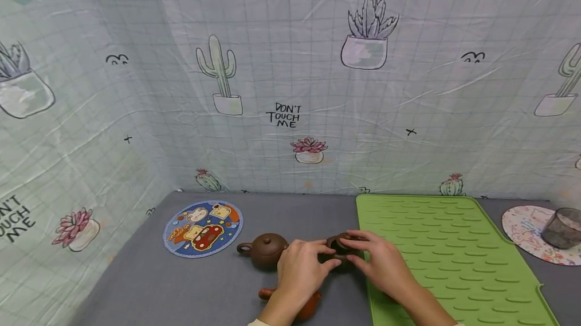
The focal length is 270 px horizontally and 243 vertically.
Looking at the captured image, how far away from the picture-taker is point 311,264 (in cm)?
42.6

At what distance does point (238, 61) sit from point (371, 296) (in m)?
0.531

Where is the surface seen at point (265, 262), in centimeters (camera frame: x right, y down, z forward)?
(-5.0, 21.7, 51.8)

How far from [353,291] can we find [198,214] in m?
0.413

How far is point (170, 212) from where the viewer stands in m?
0.685

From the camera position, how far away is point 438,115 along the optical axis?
0.527 metres

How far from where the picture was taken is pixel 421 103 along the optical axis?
1.689ft

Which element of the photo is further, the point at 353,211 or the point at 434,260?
the point at 353,211

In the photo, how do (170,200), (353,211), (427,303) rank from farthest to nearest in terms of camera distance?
(170,200), (353,211), (427,303)

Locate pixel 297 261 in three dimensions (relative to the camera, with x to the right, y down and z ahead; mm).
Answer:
(12, 178, 427)

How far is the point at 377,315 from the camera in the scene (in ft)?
1.444

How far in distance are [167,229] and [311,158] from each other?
38.8 centimetres

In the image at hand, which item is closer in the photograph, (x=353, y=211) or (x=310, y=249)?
(x=310, y=249)

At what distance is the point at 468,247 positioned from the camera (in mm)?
547

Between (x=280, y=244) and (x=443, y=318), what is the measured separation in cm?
30.4

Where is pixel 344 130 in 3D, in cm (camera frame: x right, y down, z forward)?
(11.6, -7.8, 57.8)

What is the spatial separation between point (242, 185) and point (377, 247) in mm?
420

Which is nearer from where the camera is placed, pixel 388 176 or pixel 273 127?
pixel 273 127

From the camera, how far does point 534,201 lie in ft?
2.132

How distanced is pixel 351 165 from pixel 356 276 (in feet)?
0.901

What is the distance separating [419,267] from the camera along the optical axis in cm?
51.2

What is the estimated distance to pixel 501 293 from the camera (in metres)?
0.456

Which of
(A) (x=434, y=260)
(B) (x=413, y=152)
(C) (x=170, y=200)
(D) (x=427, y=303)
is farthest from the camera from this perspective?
(C) (x=170, y=200)
